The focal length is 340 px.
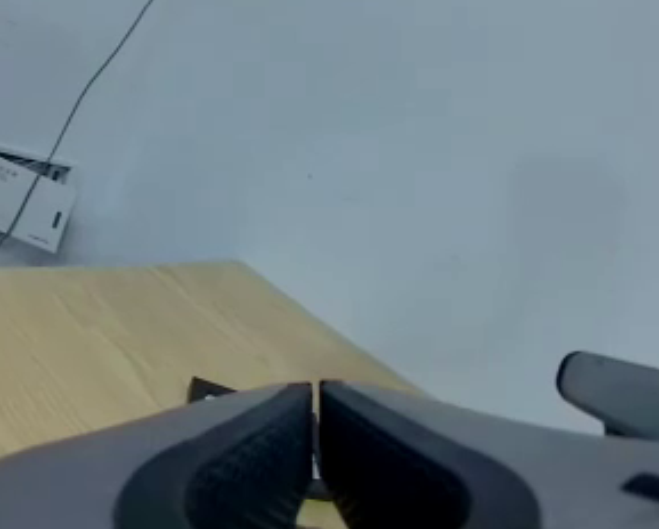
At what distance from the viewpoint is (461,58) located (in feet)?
1.940

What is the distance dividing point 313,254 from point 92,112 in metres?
0.735

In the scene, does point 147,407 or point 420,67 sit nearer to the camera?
point 147,407

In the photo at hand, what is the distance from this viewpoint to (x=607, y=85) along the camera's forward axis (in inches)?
19.83

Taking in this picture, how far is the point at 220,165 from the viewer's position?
0.765m

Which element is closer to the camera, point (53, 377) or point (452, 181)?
point (53, 377)

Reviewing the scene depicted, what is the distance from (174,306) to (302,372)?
207 millimetres

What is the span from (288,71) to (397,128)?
29.2 cm

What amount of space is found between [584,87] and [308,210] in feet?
2.003

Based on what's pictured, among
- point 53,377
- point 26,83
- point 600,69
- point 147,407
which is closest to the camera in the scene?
point 53,377

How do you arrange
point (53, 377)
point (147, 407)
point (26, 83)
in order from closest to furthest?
point (53, 377) < point (147, 407) < point (26, 83)

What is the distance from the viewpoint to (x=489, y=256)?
2.016 feet

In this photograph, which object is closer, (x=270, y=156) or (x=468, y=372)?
(x=468, y=372)

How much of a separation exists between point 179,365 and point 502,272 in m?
0.553

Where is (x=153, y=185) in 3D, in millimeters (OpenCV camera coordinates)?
(-469, -200, 831)

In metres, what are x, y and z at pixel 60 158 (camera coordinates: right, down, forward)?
(-0.750, -0.272, 0.766)

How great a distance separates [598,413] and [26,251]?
46.46 inches

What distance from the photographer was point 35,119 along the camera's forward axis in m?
0.642

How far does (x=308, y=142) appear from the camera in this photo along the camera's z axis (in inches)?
27.55

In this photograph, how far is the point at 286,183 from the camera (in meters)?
0.722

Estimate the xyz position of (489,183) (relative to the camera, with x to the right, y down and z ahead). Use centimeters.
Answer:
(30.1, -14.5, 60.2)

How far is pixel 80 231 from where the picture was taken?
2.928 feet

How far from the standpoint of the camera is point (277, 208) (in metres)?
0.733
